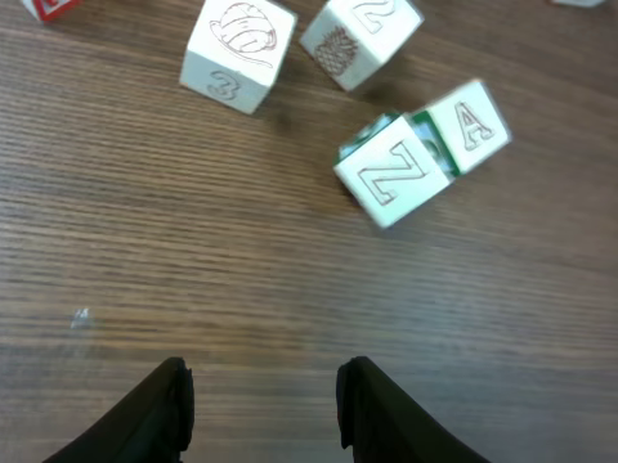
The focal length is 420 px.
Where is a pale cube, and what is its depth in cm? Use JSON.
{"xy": [389, 171], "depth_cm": 15.6}
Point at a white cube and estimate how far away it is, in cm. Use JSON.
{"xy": [242, 31], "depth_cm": 13.9}
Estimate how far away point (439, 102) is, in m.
0.16
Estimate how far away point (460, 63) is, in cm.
20.3
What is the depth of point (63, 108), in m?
0.15
